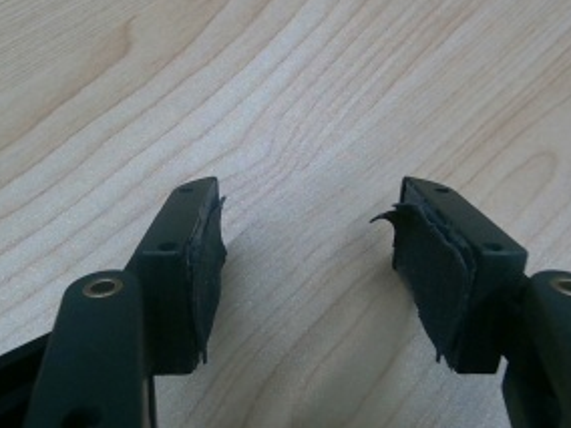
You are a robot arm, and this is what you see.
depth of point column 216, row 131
Point column 216, row 131 appears at a camera distance of 12.9 centimeters.

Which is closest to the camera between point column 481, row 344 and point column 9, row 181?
Point column 481, row 344 and point column 9, row 181 differ in depth, and the closer of them is point column 481, row 344.

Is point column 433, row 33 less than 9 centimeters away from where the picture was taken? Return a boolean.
False

